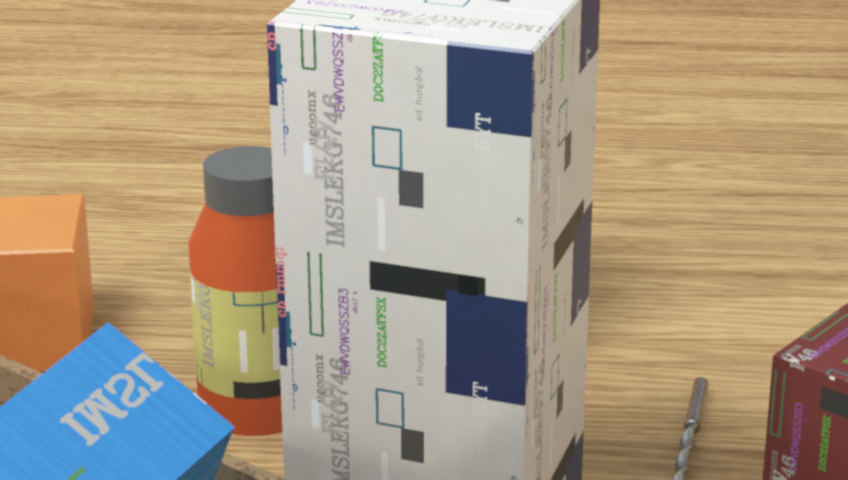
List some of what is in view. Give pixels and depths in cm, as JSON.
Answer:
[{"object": "bottle", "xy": [237, 292], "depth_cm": 65.1}]

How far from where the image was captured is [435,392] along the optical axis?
21.07 inches

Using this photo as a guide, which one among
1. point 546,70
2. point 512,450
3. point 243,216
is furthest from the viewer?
point 243,216

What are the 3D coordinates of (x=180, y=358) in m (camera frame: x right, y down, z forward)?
(-0.091, 0.045, 0.726)

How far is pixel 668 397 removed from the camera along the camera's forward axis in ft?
2.29

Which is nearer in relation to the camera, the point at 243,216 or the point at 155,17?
the point at 243,216

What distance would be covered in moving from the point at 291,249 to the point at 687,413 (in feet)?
0.67

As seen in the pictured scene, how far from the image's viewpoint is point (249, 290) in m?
0.65

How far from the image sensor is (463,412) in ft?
1.75

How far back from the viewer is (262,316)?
0.66 m

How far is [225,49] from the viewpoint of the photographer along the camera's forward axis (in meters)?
1.04

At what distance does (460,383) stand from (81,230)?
242mm

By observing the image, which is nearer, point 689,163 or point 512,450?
point 512,450

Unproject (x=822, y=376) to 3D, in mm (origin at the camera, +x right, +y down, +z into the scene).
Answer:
(116, 40, 565)

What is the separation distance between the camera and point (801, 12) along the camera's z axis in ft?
3.58

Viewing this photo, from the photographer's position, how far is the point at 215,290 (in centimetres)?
65.4

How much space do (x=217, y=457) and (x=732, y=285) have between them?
1.236 ft

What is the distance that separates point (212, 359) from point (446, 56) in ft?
0.69
